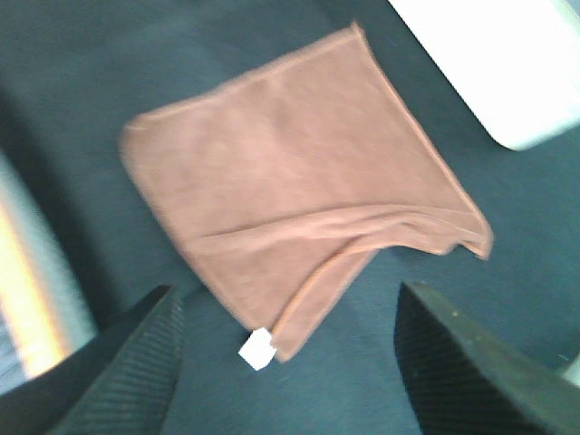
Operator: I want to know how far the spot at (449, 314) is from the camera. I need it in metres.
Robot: About 0.098 m from the camera.
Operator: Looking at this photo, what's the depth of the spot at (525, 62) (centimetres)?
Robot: Roughly 61.1 cm from the viewpoint.
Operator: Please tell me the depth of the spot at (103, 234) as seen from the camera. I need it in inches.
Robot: The spot at (103, 234) sits about 18.3 in away.
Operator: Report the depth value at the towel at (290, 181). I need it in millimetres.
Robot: About 510 mm from the camera.
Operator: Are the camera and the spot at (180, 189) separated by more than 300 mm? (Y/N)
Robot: Y
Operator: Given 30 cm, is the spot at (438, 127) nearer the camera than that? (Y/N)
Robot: N
